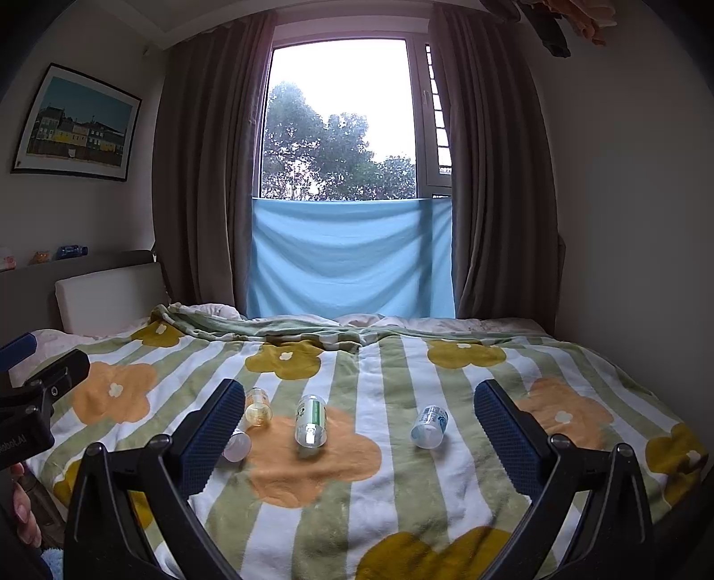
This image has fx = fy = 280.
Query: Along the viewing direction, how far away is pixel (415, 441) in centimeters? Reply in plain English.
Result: Somewhere near 46.8cm.
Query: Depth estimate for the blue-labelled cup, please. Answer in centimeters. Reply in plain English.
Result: The depth is 45.8cm.
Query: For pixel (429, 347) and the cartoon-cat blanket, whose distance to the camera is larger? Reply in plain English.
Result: I can't answer that: there isn't a cartoon-cat blanket in the photo.
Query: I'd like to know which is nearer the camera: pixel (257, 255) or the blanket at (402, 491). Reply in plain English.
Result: It looks like the blanket at (402, 491) is nearer.
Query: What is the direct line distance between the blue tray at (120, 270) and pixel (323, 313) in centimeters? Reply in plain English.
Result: I don't see any blue tray in this image.
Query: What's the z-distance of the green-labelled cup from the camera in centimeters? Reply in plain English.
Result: The camera is 47.4cm from the green-labelled cup.
